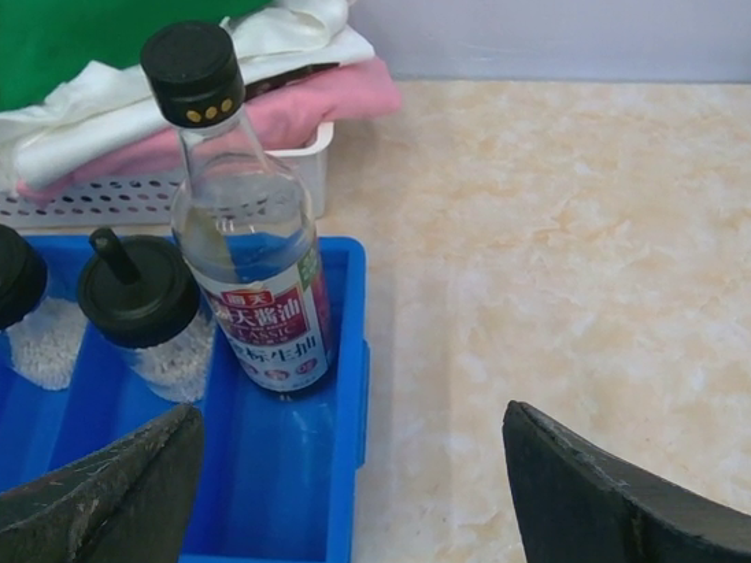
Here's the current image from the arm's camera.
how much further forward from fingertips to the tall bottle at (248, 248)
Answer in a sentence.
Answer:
Ignoring sideways offset, the tall bottle at (248, 248) is ahead of the fingertips along the approach axis by 11.3 cm.
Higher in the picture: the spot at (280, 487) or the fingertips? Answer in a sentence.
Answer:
In the picture, the fingertips appear higher than the spot at (280, 487).
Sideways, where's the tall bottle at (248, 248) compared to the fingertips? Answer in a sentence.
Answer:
To line the gripper up with the tall bottle at (248, 248), it needs to move 4.8 cm to the left.
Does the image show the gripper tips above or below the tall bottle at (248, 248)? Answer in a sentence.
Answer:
The gripper tips appear below the tall bottle at (248, 248) in the image.
